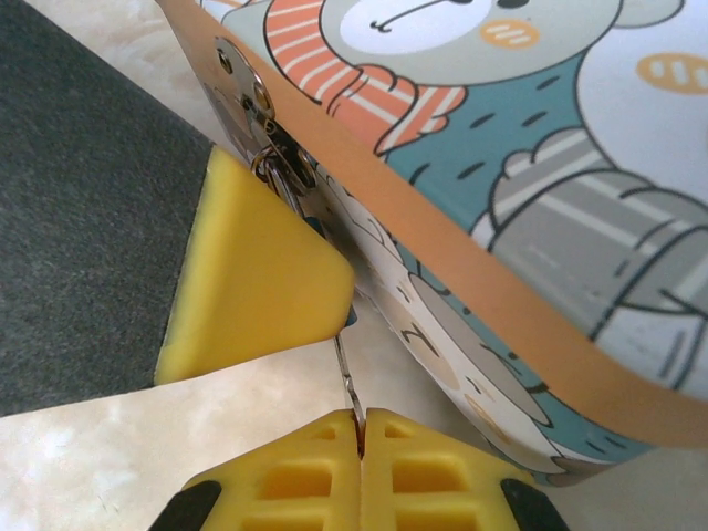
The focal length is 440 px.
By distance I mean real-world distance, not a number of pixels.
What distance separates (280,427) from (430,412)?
4.4 centimetres

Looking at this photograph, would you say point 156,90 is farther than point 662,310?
Yes

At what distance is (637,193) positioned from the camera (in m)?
0.048

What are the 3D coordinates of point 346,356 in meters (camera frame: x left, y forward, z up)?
(0.002, 0.132, -0.026)

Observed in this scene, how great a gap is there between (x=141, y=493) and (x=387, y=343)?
8.6cm

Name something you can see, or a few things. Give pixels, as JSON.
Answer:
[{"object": "thin silver key", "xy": [350, 382]}]

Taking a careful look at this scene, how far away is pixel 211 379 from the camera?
140mm

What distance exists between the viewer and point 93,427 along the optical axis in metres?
0.143

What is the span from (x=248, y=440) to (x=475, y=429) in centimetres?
6.5

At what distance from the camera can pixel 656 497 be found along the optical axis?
97mm

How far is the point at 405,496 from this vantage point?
2.36 inches

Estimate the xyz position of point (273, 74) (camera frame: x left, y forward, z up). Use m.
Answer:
(0.013, 0.072, 0.033)

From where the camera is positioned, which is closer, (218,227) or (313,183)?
(218,227)

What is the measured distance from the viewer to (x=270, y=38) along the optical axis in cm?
7.4

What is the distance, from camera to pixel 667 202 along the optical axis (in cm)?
4.7

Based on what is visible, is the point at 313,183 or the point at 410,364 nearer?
the point at 313,183

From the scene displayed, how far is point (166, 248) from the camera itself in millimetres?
61

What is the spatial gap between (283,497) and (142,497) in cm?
8.2
